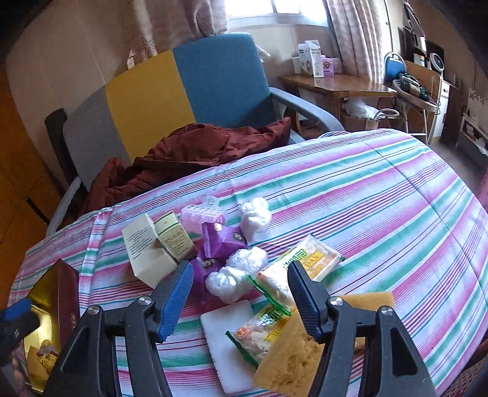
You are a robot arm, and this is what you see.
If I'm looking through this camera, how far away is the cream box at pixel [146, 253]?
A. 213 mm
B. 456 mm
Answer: A
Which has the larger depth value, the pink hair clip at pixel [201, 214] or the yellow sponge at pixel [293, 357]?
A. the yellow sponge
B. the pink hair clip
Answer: B
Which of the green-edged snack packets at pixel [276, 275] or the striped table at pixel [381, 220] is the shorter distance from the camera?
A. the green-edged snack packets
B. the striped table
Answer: A
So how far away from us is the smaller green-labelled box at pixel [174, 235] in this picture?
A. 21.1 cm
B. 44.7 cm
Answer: A
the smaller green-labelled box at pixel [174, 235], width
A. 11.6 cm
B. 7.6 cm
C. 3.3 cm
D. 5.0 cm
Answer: C
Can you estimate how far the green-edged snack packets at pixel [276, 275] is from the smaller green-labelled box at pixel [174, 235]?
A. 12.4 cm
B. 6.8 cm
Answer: A
